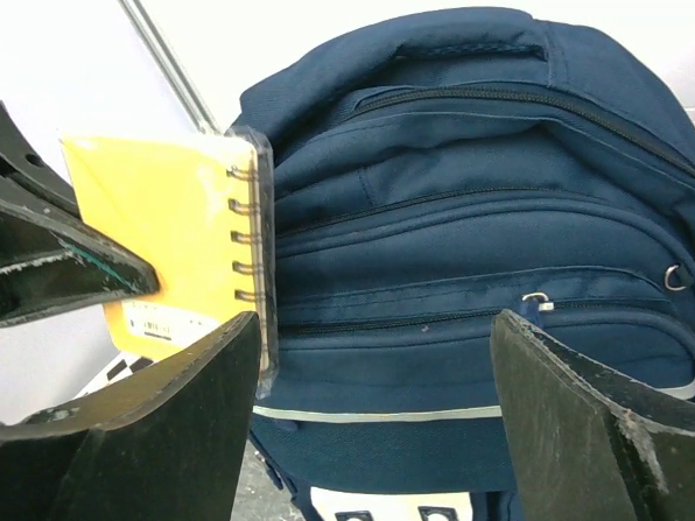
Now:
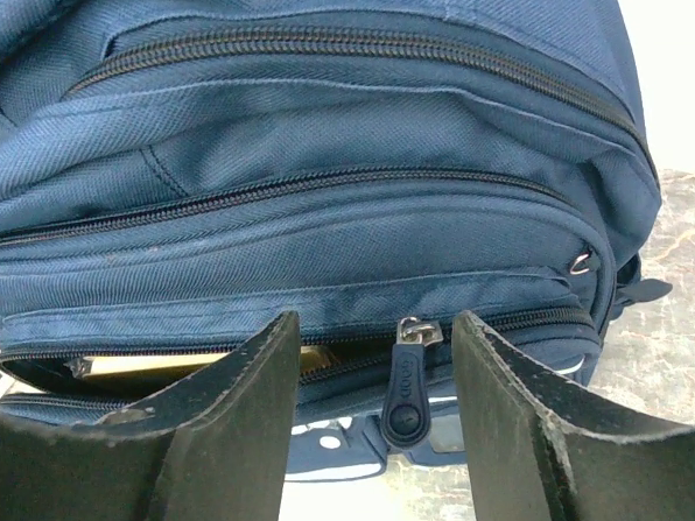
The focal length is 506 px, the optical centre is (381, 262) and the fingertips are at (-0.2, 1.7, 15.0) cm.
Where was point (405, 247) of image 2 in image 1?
[523, 242]
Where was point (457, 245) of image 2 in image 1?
[564, 241]
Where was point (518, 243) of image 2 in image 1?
[613, 243]
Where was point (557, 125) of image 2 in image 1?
[633, 158]
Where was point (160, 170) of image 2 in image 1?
[366, 185]
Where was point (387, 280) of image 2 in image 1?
[510, 271]
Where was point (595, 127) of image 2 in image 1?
[668, 170]
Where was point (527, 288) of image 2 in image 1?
[625, 285]
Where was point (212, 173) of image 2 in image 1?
[398, 189]
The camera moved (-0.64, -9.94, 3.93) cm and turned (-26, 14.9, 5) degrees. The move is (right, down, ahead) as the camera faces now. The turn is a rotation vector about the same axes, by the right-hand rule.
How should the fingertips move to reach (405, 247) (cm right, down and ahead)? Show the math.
Same point in image 1: (523, 242)
Lens distortion: small
Without the rotation = (523, 242) rotated by (26, -14.9, -5) degrees = (382, -13)
Disparity in y = -13 - 247 = -260 px
Pixels from centre = -13 - 262 = -275 px
Depth = (focal length * move down - pixels from centre * move ahead) / disparity = (506 * (-9.94) - (-275) * 3.93) / (-260) = (-5029.64 - (-1080.75)) / (-260) = -3948.89 / (-260) = 15.2 cm
Right of the camera = (x - centre x) * depth / focal length = (405 - 381) * 15.2 / 506 = 0.7 cm
Down from the camera = (y - centre y) * depth / focal length = (247 - 262) * 15.2 / 506 = -0.5 cm
From the fingertips = (right, down, depth) - fingertips = (0.7, -0.5, 15.2) - (-0.2, 1.7, 15.0) = (0.9, -2.2, 0.2) cm
Is that point where the fingertips would close? no
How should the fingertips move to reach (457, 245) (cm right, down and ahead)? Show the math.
Same point in image 1: (564, 241)
Lens distortion: small
Without the rotation = (564, 241) rotated by (26, -14.9, -5) degrees = (424, -15)
Disparity in y = -15 - 245 = -260 px
Pixels from centre = -15 - 262 = -277 px
Depth = (focal length * move down - pixels from centre * move ahead) / disparity = (506 * (-9.94) - (-277) * 3.93) / (-260) = (-5029.64 - (-1088.61)) / (-260) = -3941.03 / (-260) = 15.2 cm
Right of the camera = (x - centre x) * depth / focal length = (457 - 381) * 15.2 / 506 = 2.3 cm
Down from the camera = (y - centre y) * depth / focal length = (245 - 262) * 15.2 / 506 = -0.5 cm
From the fingertips = (right, down, depth) - fingertips = (2.3, -0.5, 15.2) - (-0.2, 1.7, 15.0) = (2.5, -2.2, 0.2) cm
Is that point where the fingertips would close? no
